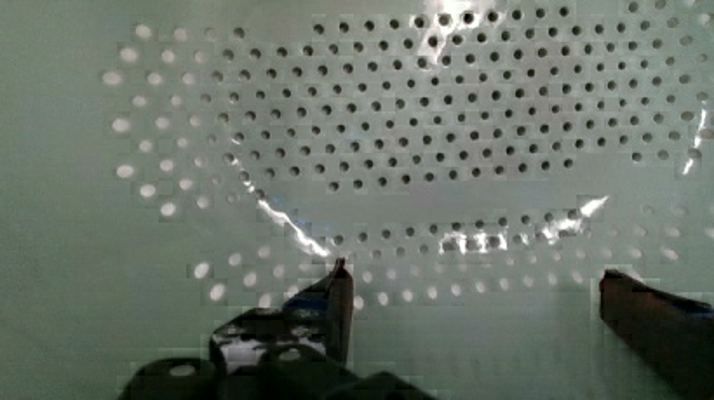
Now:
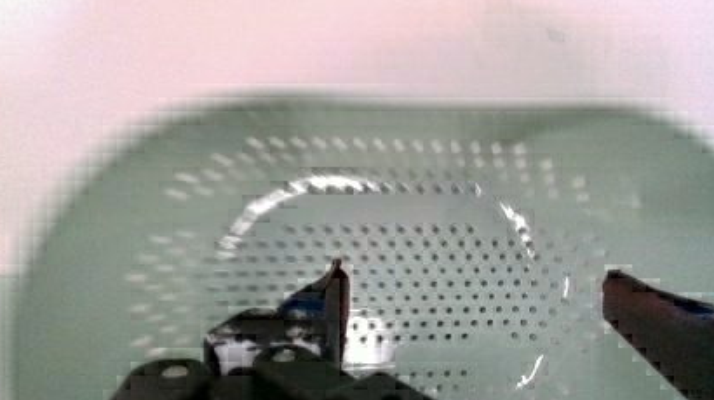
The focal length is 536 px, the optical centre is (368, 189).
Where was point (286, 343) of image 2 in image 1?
on the gripper
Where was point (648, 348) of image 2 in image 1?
on the gripper
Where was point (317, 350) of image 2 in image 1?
on the gripper
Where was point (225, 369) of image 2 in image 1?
on the gripper
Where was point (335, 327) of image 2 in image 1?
on the gripper
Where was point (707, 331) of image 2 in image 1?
on the gripper
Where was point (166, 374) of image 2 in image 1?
on the gripper
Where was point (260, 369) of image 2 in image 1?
on the gripper
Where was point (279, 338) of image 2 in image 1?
on the gripper
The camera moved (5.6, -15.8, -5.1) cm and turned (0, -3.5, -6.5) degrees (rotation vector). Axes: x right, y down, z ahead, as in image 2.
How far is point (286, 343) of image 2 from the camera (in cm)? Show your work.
In image 1: it moves with the camera, so can't triangulate
Depth ≈ 10.9 cm
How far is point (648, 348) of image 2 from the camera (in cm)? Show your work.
In image 1: it moves with the camera, so can't triangulate
Depth ≈ 14.7 cm
